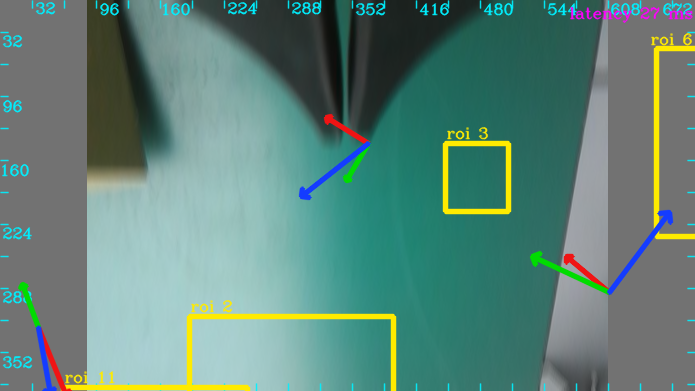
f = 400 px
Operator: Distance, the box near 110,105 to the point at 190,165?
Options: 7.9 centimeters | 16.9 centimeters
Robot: 7.9 centimeters
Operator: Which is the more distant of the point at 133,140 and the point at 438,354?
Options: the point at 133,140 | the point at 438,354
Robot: the point at 438,354
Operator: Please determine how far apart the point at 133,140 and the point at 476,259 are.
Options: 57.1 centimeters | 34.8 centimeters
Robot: 34.8 centimeters
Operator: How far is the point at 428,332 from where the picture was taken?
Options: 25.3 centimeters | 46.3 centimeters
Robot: 46.3 centimeters
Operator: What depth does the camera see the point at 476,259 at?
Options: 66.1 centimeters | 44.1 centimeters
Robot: 44.1 centimeters
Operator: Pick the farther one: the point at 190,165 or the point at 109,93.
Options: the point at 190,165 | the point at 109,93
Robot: the point at 190,165
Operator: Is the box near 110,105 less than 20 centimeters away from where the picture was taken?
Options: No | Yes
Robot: No
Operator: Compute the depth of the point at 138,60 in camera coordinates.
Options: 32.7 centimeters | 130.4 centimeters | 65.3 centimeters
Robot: 32.7 centimeters
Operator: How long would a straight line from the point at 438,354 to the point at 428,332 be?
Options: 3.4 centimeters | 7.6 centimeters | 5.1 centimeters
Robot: 3.4 centimeters
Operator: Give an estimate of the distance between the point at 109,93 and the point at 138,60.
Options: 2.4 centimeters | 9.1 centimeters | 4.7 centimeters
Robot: 4.7 centimeters
